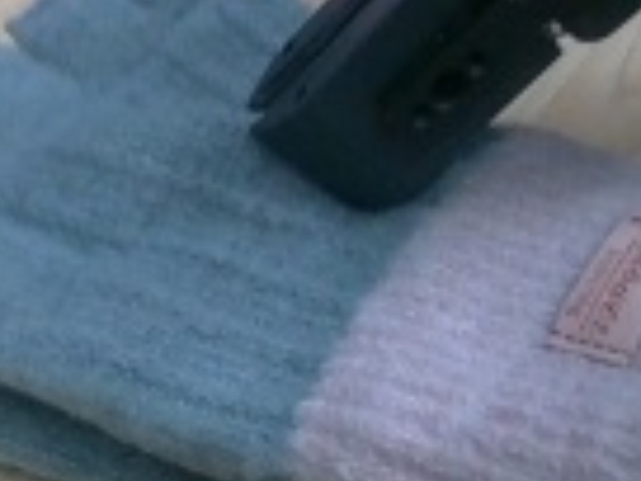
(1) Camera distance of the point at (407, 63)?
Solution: 5.9 inches, roughly.
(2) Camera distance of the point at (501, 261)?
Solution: 6.0 inches, roughly.
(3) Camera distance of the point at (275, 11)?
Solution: 7.8 inches, roughly.
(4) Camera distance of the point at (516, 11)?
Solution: 5.7 inches, roughly.
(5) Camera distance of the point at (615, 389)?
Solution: 5.2 inches, roughly.
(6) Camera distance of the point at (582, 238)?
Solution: 6.1 inches, roughly.
